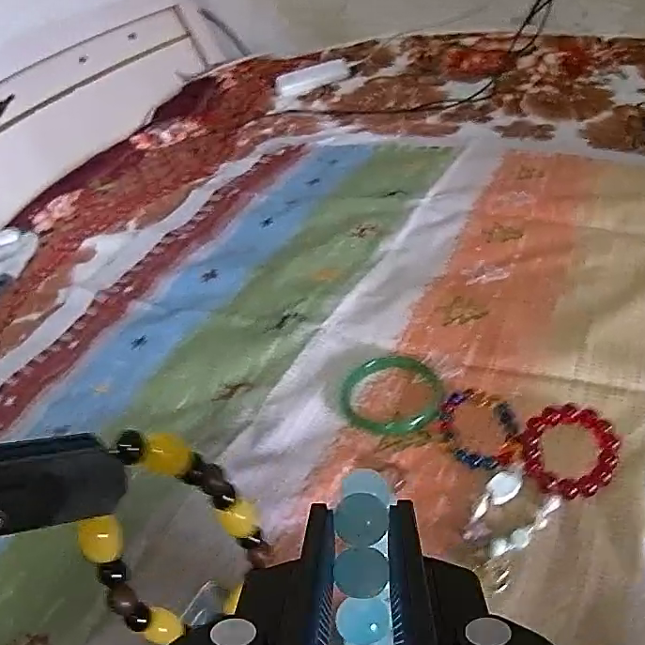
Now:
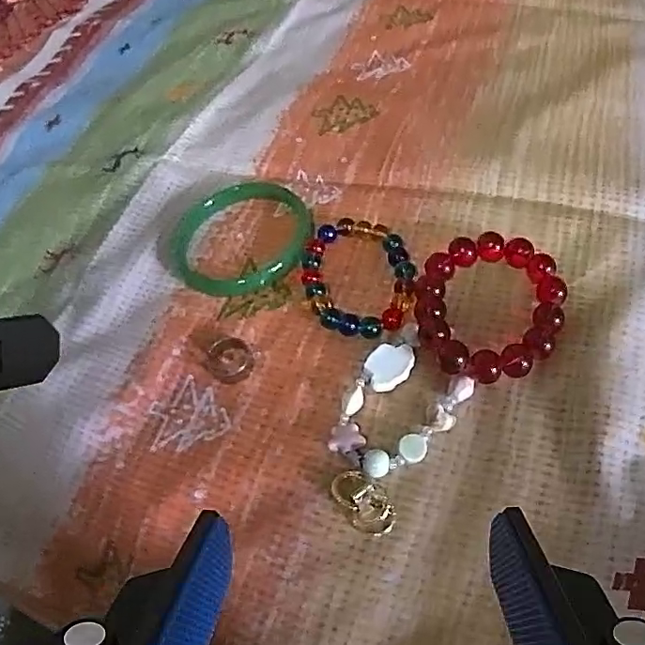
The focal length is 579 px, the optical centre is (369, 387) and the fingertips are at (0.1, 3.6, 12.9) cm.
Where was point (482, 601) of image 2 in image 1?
[565, 633]
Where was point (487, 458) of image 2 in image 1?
[567, 547]
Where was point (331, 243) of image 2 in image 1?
[459, 406]
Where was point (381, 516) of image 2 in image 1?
[499, 579]
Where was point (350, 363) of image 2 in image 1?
[475, 485]
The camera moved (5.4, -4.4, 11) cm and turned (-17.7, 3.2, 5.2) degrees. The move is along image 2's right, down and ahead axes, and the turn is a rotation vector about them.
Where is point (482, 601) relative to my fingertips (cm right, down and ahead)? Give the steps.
Match in image 1: (565, 633)
Lens distortion: too large to triangulate
Depth by eye ≈ 18.6 cm
Right of the camera ≈ 3.9 cm
Down from the camera ≈ 7.3 cm
From the fingertips = (right, down, depth) - fingertips = (3.9, 7.3, 18.6) - (0.1, 3.6, 12.9) = (3.8, 3.7, 5.7) cm
Between the fingers? no
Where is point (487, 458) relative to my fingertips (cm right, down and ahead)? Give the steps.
Match in image 1: (567, 547)
Lens distortion: too large to triangulate
Depth by eye ≈ 21.1 cm
Right of the camera ≈ 4.4 cm
Down from the camera ≈ 2.7 cm
From the fingertips = (right, down, depth) - fingertips = (4.4, 2.7, 21.1) - (0.1, 3.6, 12.9) = (4.3, -0.9, 8.2) cm
Between the fingers? no
